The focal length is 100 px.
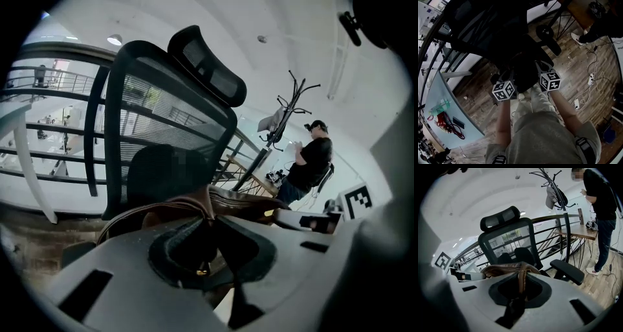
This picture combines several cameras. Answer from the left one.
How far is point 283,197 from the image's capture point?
883 millimetres

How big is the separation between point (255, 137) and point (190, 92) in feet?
12.276

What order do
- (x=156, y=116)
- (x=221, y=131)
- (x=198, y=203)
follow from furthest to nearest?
(x=221, y=131) → (x=156, y=116) → (x=198, y=203)

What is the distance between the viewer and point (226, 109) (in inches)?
15.62

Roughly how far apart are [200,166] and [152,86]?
1.062ft

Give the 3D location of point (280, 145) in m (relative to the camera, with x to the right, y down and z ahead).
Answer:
(2.717, -0.755, 3.121)

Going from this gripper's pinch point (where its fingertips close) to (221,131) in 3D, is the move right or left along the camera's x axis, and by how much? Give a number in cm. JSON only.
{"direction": "right", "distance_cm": 5.5}

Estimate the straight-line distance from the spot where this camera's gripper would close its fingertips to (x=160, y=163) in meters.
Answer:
0.235

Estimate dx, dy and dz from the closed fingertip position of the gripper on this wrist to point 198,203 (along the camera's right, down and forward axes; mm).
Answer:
(-19, -10, -2)

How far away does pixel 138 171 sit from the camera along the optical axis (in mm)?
237

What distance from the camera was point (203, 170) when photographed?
43.4 centimetres

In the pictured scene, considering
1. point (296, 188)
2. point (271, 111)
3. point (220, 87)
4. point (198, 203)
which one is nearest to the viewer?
point (198, 203)

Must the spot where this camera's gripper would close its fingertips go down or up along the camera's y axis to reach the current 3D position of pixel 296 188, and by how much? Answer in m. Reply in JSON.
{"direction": "down", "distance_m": 0.179}

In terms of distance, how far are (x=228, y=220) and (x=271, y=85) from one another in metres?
3.996

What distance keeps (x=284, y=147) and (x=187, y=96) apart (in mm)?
4061

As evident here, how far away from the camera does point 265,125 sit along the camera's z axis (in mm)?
616

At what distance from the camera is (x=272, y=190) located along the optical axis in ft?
2.333

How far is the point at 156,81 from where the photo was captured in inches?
7.16

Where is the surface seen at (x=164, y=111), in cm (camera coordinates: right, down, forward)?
(-11.7, -14.9, 23.4)

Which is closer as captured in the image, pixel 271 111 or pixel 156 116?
pixel 156 116

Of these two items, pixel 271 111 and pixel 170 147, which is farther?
pixel 271 111

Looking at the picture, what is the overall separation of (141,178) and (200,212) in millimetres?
233

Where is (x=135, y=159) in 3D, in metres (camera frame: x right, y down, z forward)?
(-0.189, -0.016, 0.222)

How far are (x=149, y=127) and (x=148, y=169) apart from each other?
0.119m

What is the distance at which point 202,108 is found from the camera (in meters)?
0.314

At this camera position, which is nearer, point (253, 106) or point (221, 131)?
point (221, 131)

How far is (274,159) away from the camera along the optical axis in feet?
10.718
